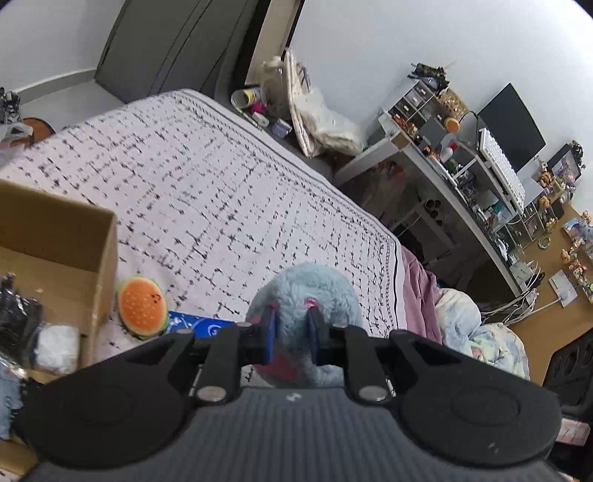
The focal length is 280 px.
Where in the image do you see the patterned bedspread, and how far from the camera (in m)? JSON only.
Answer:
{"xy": [222, 177], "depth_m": 0.456}

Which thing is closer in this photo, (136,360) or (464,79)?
(136,360)

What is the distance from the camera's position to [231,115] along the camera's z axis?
60.2 cm

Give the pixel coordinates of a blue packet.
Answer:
(193,324)

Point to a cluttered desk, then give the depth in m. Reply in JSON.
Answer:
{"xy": [444, 192], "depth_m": 0.680}

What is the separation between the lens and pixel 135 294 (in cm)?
23.1

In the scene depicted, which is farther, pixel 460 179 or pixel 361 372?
pixel 460 179

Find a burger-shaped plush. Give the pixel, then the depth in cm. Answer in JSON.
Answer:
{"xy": [141, 311], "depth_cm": 22.7}

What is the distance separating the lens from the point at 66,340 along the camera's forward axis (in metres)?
0.154

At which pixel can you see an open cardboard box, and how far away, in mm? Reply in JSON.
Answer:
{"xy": [106, 260], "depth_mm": 159}

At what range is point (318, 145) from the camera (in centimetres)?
83.5

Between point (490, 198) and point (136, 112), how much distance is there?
131.1 cm

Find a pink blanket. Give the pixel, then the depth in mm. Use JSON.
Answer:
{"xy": [423, 297], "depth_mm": 623}

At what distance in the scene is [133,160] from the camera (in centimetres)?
34.6

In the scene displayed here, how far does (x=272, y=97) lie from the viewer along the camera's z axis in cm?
80.6

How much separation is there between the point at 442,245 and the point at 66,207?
1.245 meters

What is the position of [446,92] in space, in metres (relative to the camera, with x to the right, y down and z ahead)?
(0.558, -0.565, 0.778)

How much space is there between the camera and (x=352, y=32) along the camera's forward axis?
81.0 cm

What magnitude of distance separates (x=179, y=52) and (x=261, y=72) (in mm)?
565

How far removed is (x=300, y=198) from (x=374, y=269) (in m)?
0.216

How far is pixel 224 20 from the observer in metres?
0.851

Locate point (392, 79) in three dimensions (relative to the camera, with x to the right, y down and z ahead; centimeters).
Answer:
(38.8, -65.6, 88.2)

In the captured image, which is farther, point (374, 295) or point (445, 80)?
point (445, 80)
